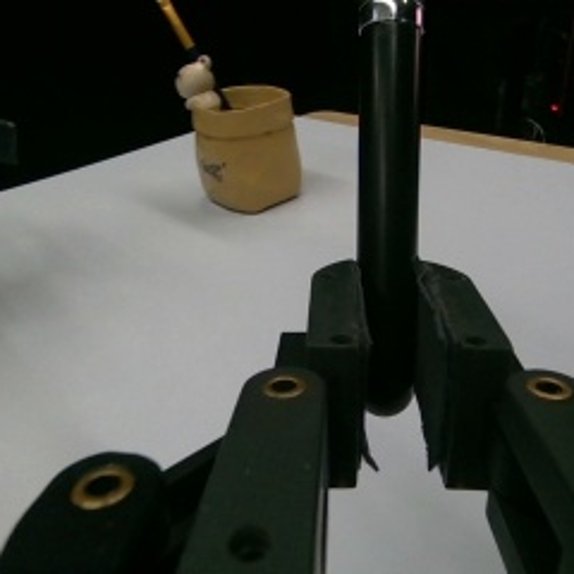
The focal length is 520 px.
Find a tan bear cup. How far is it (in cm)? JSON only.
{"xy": [245, 135], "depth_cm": 35.9}
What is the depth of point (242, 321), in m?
0.268
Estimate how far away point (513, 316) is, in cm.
25.2
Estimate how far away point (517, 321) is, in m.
0.248
